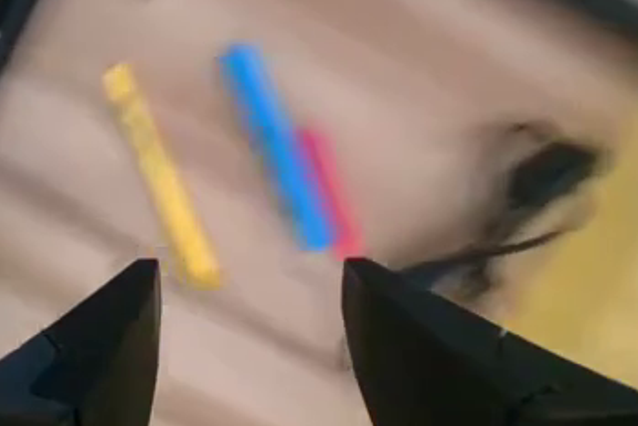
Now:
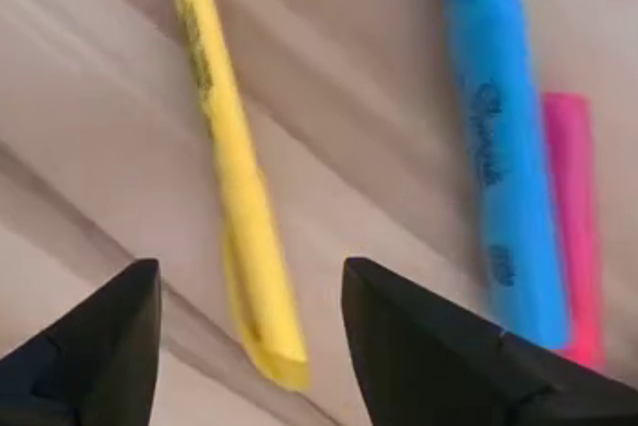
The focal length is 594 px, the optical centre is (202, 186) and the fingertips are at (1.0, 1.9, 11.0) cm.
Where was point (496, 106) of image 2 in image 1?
[271, 137]
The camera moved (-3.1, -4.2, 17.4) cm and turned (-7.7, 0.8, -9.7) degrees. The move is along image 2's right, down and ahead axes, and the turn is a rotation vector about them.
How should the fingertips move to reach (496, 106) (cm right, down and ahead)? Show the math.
Match in image 1: (271, 137)
Lens distortion: small
Without the rotation = (271, 137) rotated by (7.7, -0.8, 9.7) degrees = (278, 68)
Parallax in x = 278 - 496 = -218 px
Pixels from centre = 278 - 202 = 76 px
Depth = (focal length · move right - pixels from centre · move ahead) / parallax = (594 · (-3.1) - 76 · 17.4) / (-218) = (-1841.4 - 1322.4) / (-218) = -3163.8 / (-218) = 14.5 cm
Right of the camera = (x - centre x) · depth / focal length = (496 - 202) · 14.5 / 594 = 7.2 cm
Down from the camera = (y - centre y) · depth / focal length = (106 - 186) · 14.5 / 594 = -2.0 cm
From the fingertips = (right, down, depth) - fingertips = (7.2, -2.0, 14.5) - (1.0, 1.9, 11.0) = (6.2, -3.9, 3.5) cm
Between the fingers? no
